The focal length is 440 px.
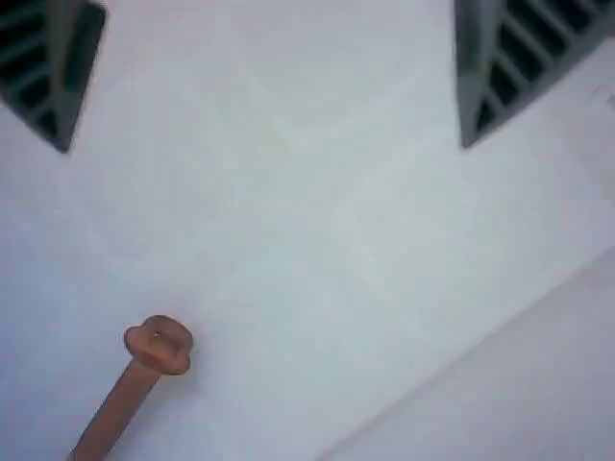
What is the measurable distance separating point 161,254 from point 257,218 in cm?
5.7

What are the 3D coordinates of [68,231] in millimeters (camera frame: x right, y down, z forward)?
(-123, 4, 237)

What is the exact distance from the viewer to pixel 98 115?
9.35 inches

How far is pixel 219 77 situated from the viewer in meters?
0.25

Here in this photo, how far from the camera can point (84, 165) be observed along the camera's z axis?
0.778 feet

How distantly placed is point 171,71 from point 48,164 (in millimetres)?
83

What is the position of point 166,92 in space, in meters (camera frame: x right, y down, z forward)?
(-0.072, -0.073, 0.243)

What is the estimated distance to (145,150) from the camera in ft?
0.80

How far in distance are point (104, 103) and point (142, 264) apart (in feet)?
0.30

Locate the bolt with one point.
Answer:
(126,394)

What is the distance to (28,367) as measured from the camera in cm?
23.7

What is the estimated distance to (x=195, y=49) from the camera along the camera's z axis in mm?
245

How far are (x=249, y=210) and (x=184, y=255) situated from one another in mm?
45

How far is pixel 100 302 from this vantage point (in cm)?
24.2

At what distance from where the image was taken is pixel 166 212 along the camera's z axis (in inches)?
9.68
